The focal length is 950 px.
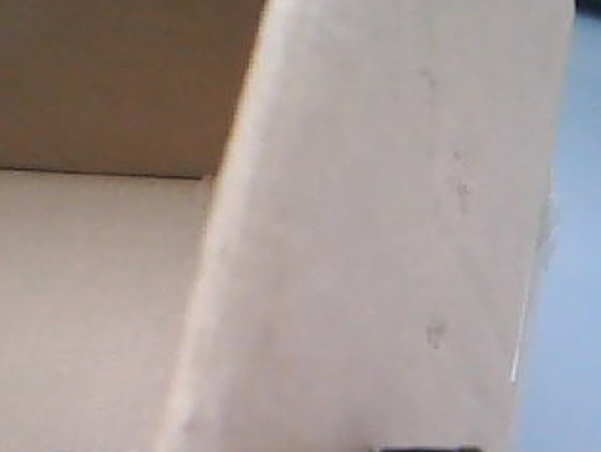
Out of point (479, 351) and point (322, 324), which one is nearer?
point (322, 324)

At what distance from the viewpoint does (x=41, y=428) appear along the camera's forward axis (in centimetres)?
32.3

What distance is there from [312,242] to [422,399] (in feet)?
0.137

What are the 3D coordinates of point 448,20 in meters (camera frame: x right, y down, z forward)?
(0.021, -0.029, 0.137)

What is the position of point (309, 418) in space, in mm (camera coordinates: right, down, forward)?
(1, 21, 106)

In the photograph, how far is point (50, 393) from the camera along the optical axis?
336 mm

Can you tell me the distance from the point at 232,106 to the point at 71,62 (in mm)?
73

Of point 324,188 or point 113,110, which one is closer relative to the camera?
point 324,188

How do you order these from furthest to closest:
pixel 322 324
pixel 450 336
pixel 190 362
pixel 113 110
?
pixel 113 110 → pixel 450 336 → pixel 322 324 → pixel 190 362

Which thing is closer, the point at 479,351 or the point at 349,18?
the point at 349,18

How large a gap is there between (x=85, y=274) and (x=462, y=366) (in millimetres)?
241

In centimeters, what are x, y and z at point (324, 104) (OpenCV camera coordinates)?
(0.3, -1.3, 10.6)

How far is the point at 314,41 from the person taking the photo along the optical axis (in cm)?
10.7

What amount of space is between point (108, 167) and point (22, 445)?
0.346ft

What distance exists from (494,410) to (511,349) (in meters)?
0.025

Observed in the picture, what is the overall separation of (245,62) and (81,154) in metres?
0.083

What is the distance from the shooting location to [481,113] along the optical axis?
16.3 cm

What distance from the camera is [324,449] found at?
0.355 ft

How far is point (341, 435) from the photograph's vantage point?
113 mm

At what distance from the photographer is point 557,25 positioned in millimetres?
267

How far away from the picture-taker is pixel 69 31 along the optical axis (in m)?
0.266

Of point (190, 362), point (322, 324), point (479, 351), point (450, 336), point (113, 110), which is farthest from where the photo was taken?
point (113, 110)

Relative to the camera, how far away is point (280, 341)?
0.103m
